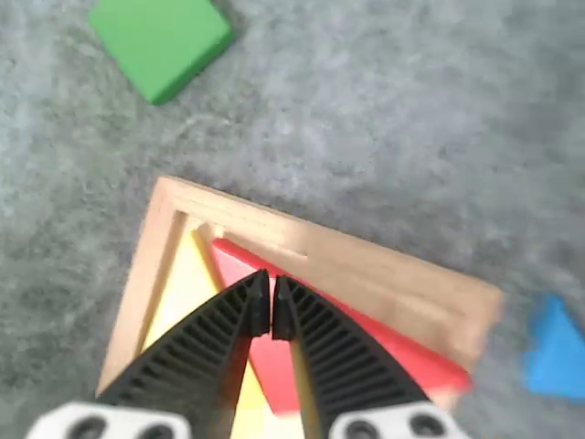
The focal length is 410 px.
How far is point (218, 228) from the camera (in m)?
0.143
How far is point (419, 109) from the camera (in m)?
0.135
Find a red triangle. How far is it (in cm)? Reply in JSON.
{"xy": [431, 369], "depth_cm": 13.1}
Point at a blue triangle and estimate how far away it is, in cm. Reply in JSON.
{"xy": [553, 365], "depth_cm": 13.6}
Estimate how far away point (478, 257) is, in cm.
14.0
